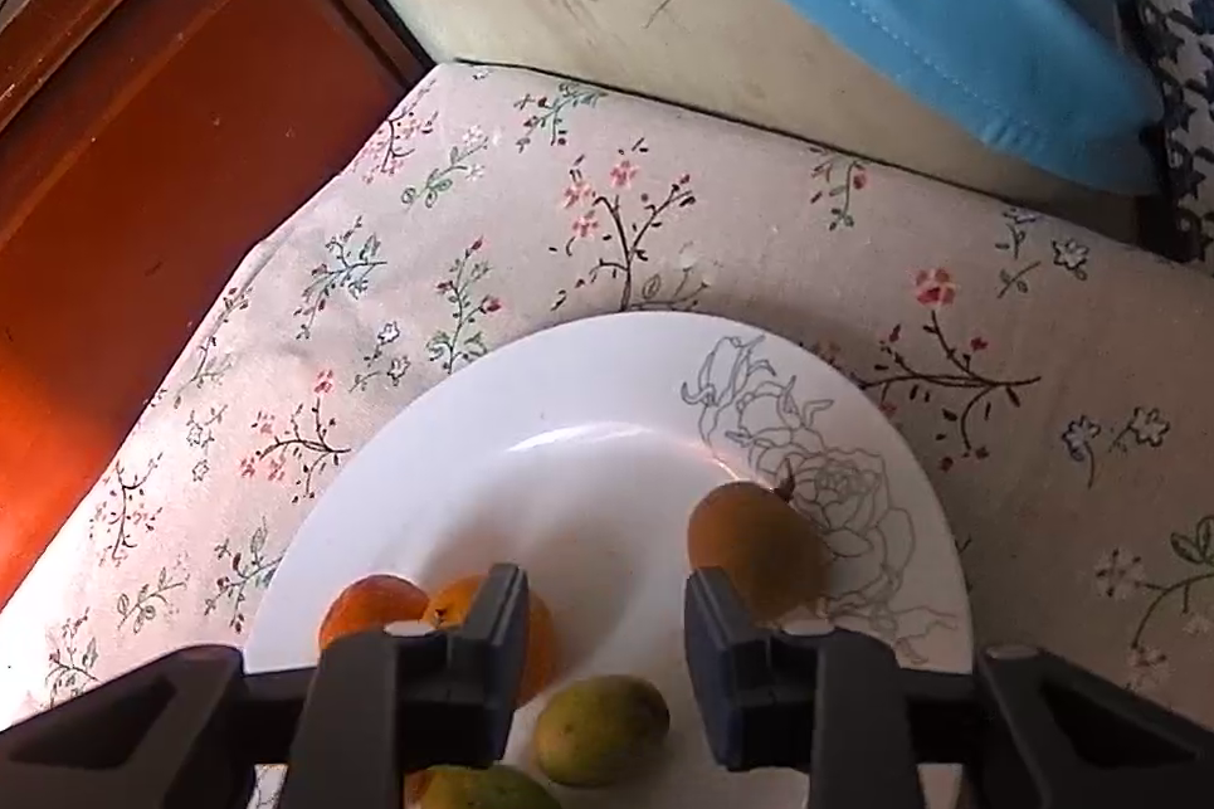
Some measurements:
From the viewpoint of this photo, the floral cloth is 6 inches away.
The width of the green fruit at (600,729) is 1 inch.
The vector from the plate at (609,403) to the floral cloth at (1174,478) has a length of 6 inches.
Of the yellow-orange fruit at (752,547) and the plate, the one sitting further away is the plate.
